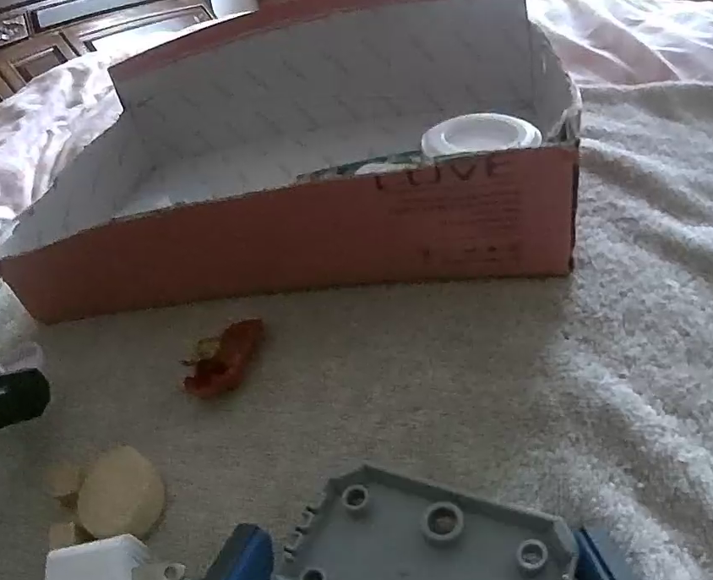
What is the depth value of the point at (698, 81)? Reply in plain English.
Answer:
About 272 mm from the camera.
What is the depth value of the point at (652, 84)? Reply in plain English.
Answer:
About 283 mm from the camera.
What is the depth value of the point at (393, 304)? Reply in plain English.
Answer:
About 185 mm from the camera.
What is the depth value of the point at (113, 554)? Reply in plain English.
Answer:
About 111 mm from the camera.
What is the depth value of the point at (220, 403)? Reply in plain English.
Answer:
About 170 mm from the camera.
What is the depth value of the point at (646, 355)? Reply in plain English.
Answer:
About 141 mm from the camera.
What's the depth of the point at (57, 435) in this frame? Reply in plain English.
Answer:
It's 184 mm away.
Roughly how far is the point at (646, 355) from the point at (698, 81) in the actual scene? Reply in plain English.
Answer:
That's roughly 250 mm.
